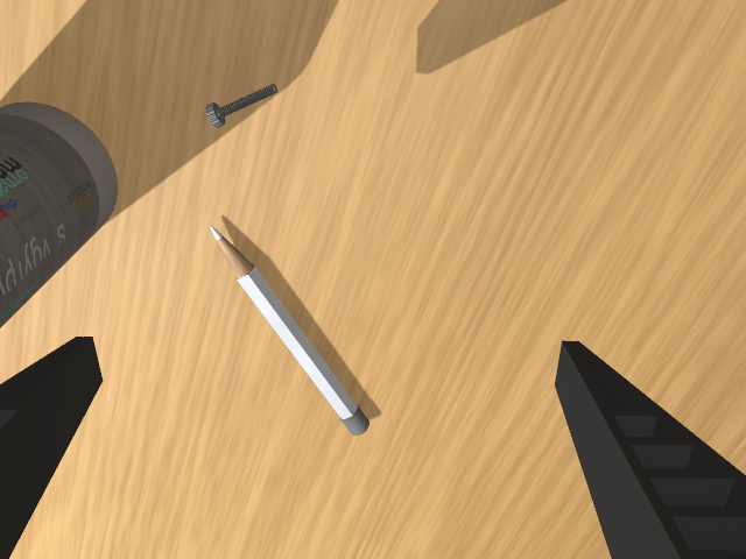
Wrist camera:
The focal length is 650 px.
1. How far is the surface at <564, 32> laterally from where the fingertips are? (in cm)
Right: 6.3 cm.
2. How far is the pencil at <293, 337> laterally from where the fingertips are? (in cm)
Left: 1.9 cm.
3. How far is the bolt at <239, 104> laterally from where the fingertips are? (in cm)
Left: 3.1 cm.
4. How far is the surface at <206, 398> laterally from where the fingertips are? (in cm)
Left: 5.5 cm.
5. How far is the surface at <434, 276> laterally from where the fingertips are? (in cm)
Right: 2.9 cm.
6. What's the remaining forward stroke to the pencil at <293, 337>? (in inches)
~3.2 in.
